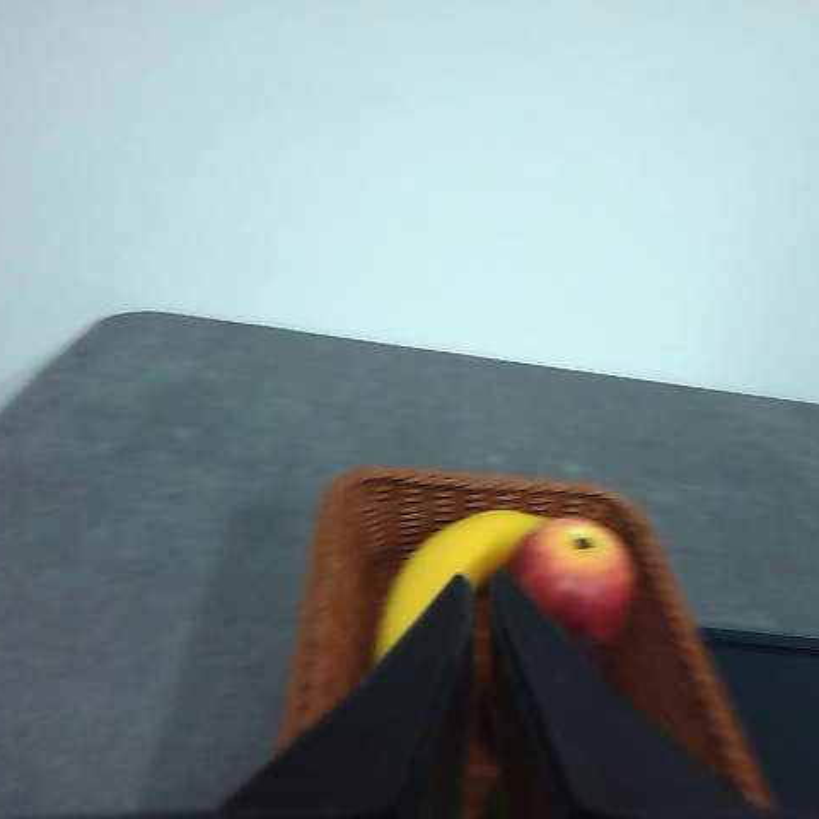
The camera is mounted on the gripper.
What is the remaining forward travel for the fingers to reach the banana at (437,565)? Approximately 0.26 m
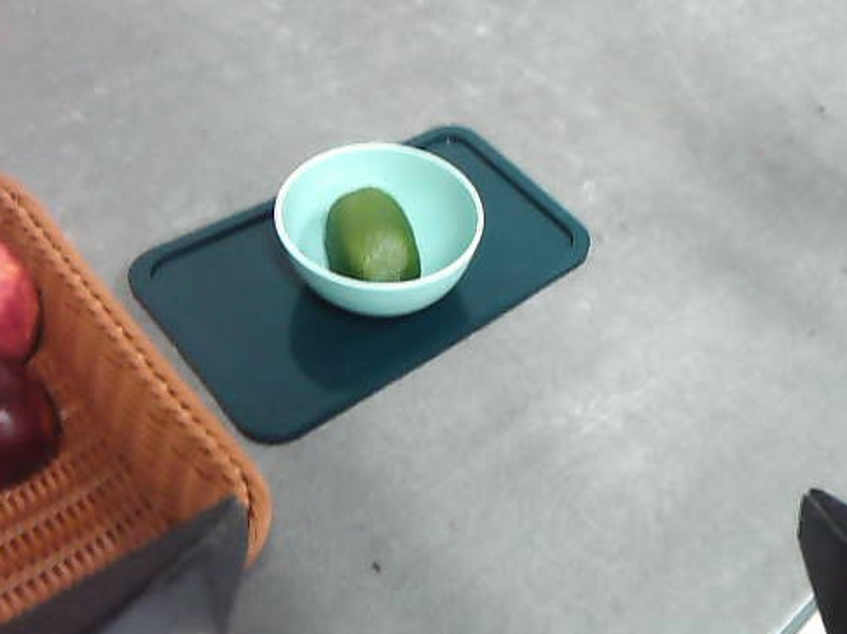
What is the remaining forward travel for the fingers to reach the light teal bowl at (306,194)? Approximately 0.38 m
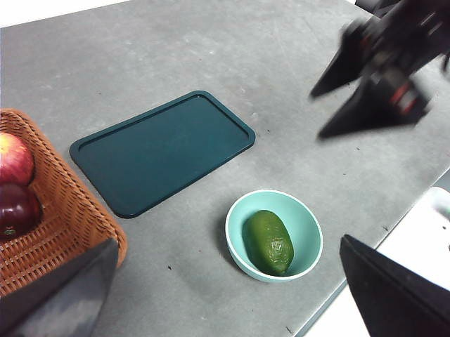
What is the remaining forward travel for the fingers to reach the teal bowl at (307,223)? Approximately 0.26 m
